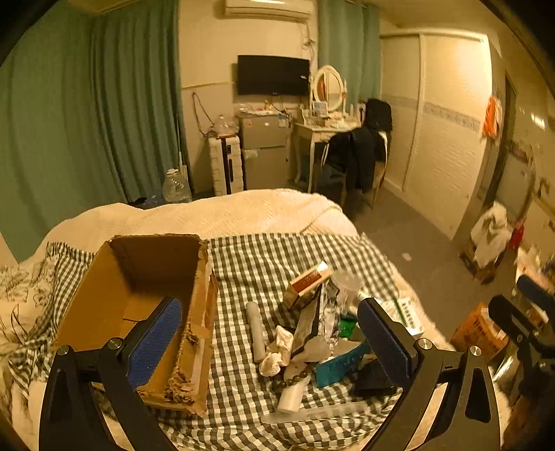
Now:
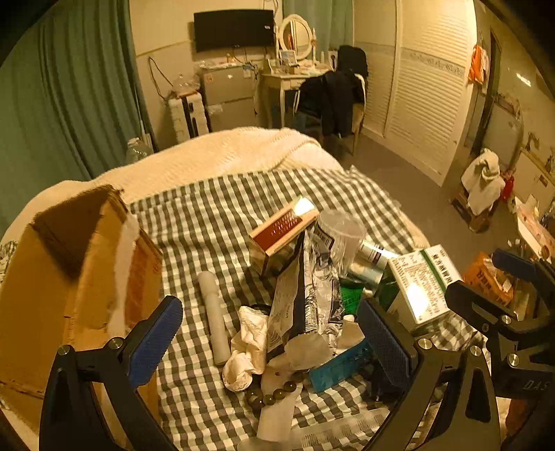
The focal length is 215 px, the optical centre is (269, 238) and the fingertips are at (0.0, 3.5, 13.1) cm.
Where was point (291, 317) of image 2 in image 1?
[310, 329]
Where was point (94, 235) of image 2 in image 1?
[198, 271]
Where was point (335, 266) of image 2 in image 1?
[338, 306]
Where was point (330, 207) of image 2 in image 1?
[341, 266]
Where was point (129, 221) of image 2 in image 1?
[208, 262]
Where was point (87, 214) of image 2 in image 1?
[174, 250]
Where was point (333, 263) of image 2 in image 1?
[337, 304]
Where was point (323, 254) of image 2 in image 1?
[332, 298]
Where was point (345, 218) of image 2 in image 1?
[349, 276]
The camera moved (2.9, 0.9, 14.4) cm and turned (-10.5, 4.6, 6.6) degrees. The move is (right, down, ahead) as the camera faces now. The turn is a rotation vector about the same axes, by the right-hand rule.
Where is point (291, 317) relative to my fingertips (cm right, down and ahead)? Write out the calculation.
Match in image 1: (310, 329)
Lens distortion: too large to triangulate
Depth by eye ≈ 16.1 cm
Right of the camera ≈ 1.8 cm
Down from the camera ≈ 6.3 cm
Offset = (right, down, depth) − fingertips = (1.8, 6.3, 16.1) − (0.0, 3.5, 13.1) = (1.8, 2.8, 3.0) cm
Would closing now pinch that exact spot? no
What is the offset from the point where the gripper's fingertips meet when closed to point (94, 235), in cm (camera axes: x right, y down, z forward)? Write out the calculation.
Match in image 1: (198, 271)
Lens distortion: too large to triangulate
Depth by eye ≈ 13.7 cm
Right of the camera ≈ -14.8 cm
Down from the camera ≈ -0.3 cm
Offset = (right, down, depth) − fingertips = (-14.8, -0.3, 13.7) − (0.0, 3.5, 13.1) = (-14.8, -3.8, 0.6) cm
Would closing now pinch that exact spot? no
